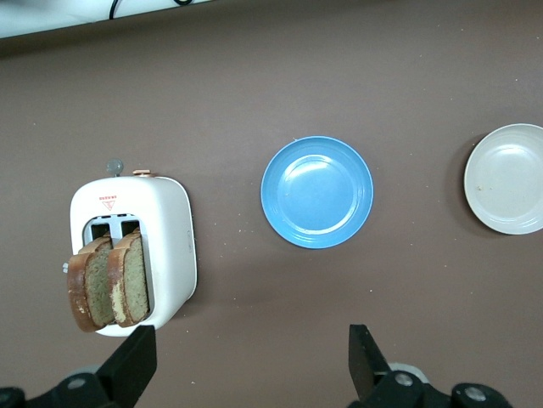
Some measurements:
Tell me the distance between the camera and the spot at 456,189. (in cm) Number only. 60.6
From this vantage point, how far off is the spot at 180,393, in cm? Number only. 62.4
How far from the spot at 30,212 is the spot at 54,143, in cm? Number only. 13.7
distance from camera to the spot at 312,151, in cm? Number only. 58.7
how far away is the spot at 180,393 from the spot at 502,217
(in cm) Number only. 69.1
